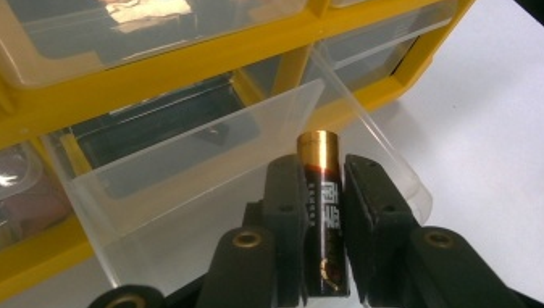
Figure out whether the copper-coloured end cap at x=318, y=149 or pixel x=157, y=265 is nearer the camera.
copper-coloured end cap at x=318, y=149
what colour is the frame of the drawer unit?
Yellow
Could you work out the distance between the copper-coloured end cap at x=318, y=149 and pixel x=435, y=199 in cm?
20.7
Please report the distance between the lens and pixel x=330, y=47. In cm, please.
17.5
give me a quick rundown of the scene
Black gripper fingers are holding a black and copper battery over an open, clear plastic drawer. The drawer belongs to a yellow-framed storage unit with other clear drawers, some with things inside. The unit is on a pale, plain surface.
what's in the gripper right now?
A battery
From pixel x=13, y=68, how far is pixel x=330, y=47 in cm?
12.8
